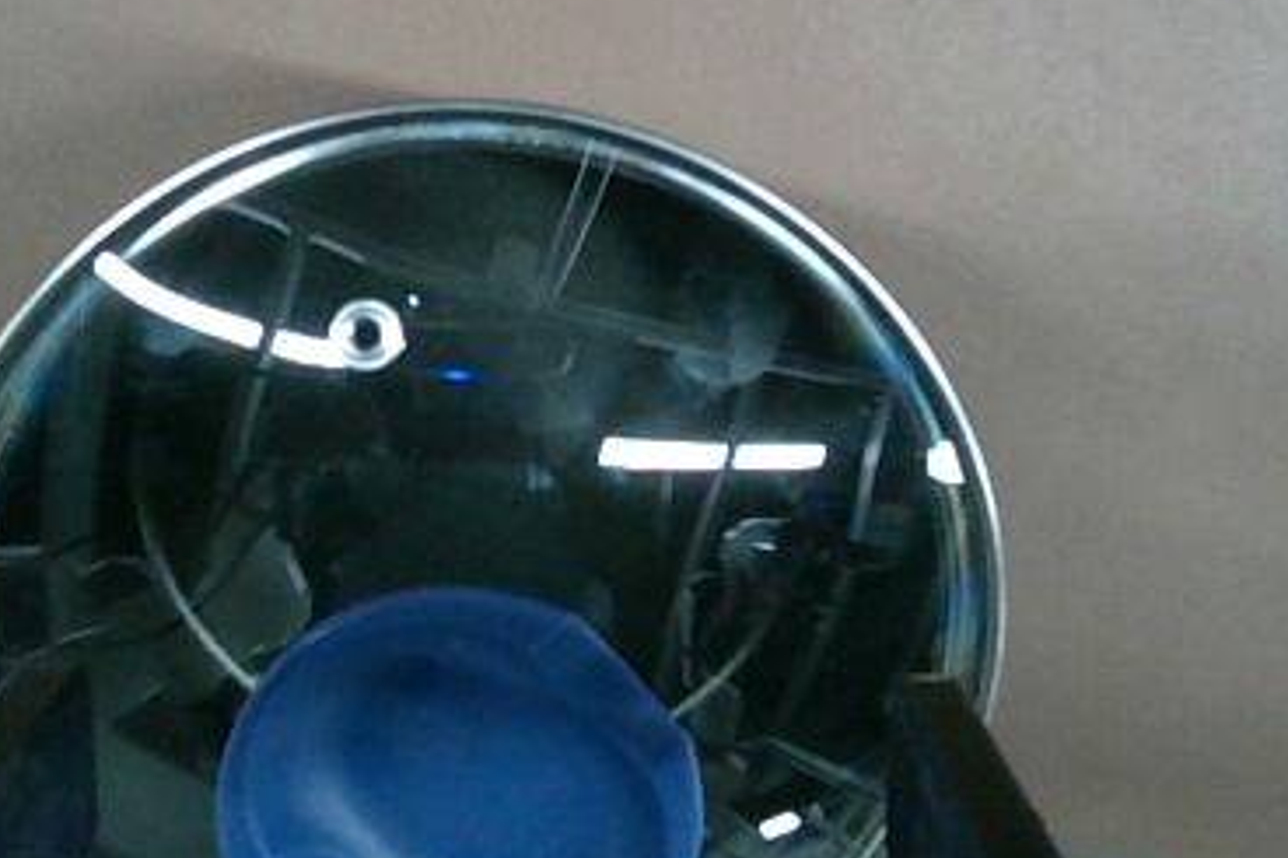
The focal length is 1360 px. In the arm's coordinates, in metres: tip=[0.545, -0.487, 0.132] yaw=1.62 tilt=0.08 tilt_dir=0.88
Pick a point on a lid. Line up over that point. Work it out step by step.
Lid: pixel (400, 348)
Going straight down, the gripper lands at: (492, 731)
Offset right in the image ≈ -0.015 m
Offset up in the image ≈ 0.034 m
Image right, in the arm's axes = (cos(yaw), sin(yaw)) = (cos(1.62), sin(1.62)) = (-0.049, 0.999)
Image up, in the arm's axes = (-sin(yaw), cos(yaw)) = (-0.999, -0.049)
Move = offset right * image right + offset up * image up = -0.015 * (-0.049, 0.999) + 0.034 * (-0.999, -0.049) = (-0.033, -0.017) m
Target = tip + move = (0.545, -0.487) + (-0.033, -0.017) = (0.512, -0.504) m
Distance to move = sqrt((-0.033)^2 + (-0.017)^2) = 0.037 m
Lined up to begin with (within 0.02 m)? 0.037 >= 0.02, so no
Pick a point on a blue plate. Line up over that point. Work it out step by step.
Blue plate: pixel (463, 782)
Going straight down, the gripper lands at: (492, 731)
Offset right in the image ≈ -0.004 m
Offset up in the image ≈ -0.006 m
Image right, in the arm's axes = (cos(yaw), sin(yaw)) = (cos(1.62), sin(1.62)) = (-0.049, 0.999)
Image up, in the arm's axes = (-sin(yaw), cos(yaw)) = (-0.999, -0.049)
Move = offset right * image right + offset up * image up = -0.004 * (-0.049, 0.999) + (-0.006) * (-0.999, -0.049) = (0.006, -0.004) m
Target = tip + move = (0.545, -0.487) + (0.006, -0.004) = (0.551, -0.491) m
Distance to move = sqrt(0.006^2 + (-0.004)^2) = 0.007 m
Lined up to begin with (within 0.02 m)? 0.007 < 0.02, so yes
